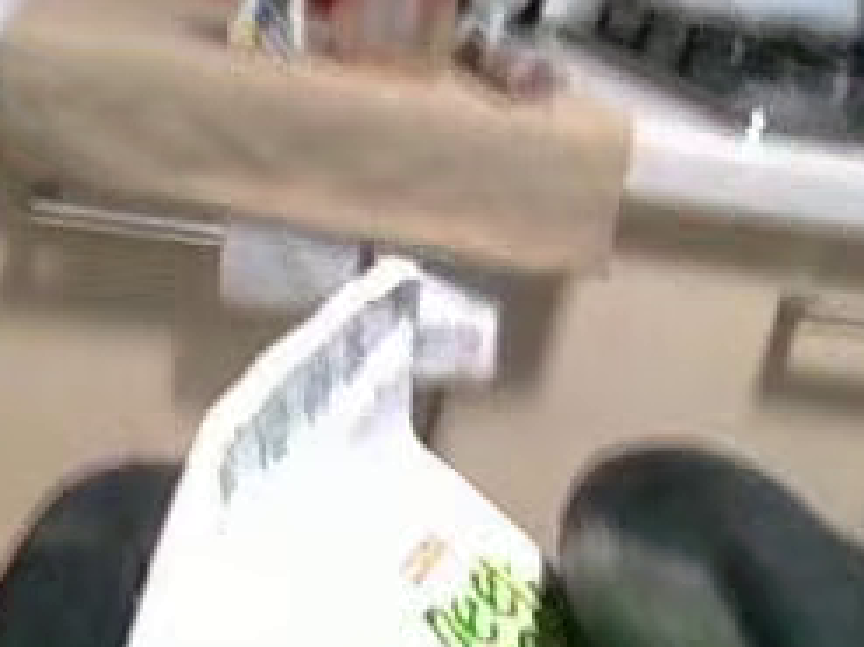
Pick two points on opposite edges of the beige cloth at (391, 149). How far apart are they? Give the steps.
True size: about 33.4 cm
Opposite edges: (2, 52), (616, 206)
Size in the image = sqrt((616 - 2)^2 + (206 - 52)^2) = 633 px
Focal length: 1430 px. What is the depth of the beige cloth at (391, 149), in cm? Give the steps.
Depth = focal length * true size / size in the image = 1430 * 33.4 / 633 = 75.5 cm
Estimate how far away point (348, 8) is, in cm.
78.5
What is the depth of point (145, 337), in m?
0.789
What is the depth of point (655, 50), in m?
1.066
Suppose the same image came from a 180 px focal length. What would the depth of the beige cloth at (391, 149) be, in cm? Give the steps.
Depth = focal length * true size / size in the image = 180 * 33.4 / 633 = 9.5 cm
